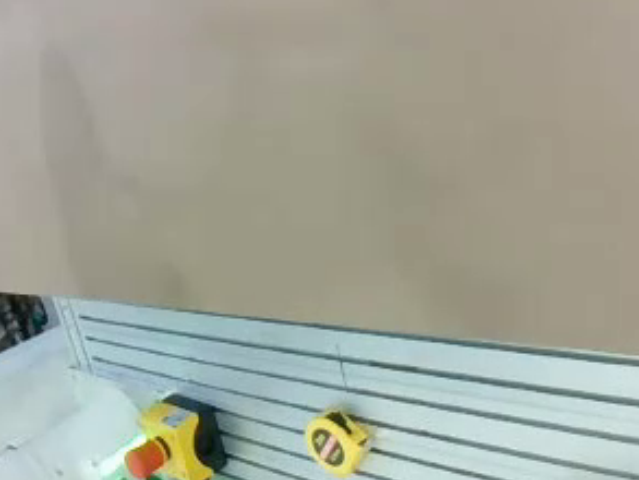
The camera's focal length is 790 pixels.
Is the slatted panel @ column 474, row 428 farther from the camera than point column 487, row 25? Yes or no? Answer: Yes.
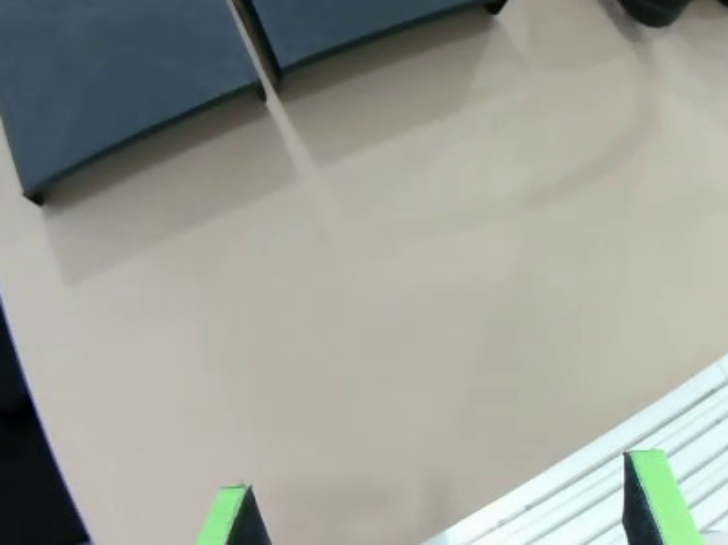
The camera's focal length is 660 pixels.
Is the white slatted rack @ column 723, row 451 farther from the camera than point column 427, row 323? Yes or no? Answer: Yes.
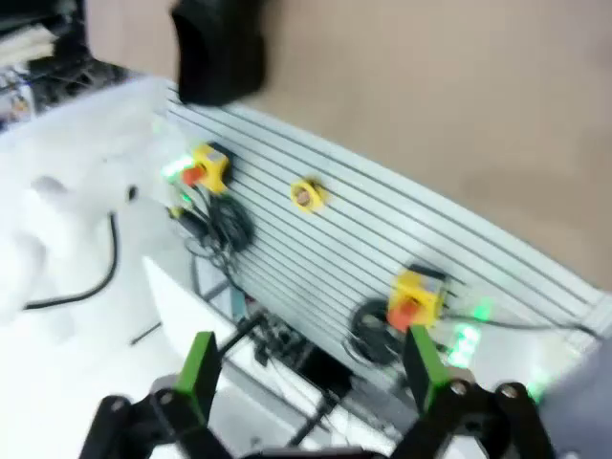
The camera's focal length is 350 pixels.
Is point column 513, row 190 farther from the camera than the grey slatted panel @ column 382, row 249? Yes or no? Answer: No.
